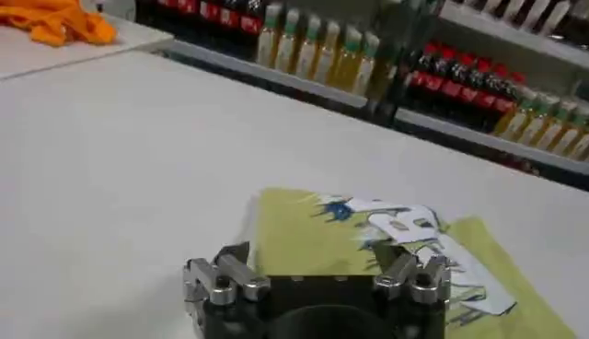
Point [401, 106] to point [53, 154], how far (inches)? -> approx 43.0 inches
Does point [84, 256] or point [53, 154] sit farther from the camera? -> Point [53, 154] is further.
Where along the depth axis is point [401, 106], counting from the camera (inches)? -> It's 45.0 inches away.
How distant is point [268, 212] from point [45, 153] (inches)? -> Roughly 8.3 inches in a straight line.
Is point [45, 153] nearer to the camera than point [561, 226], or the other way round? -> It looks like point [45, 153] is nearer.
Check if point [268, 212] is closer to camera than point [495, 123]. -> Yes
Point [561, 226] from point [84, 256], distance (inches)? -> About 25.2 inches.
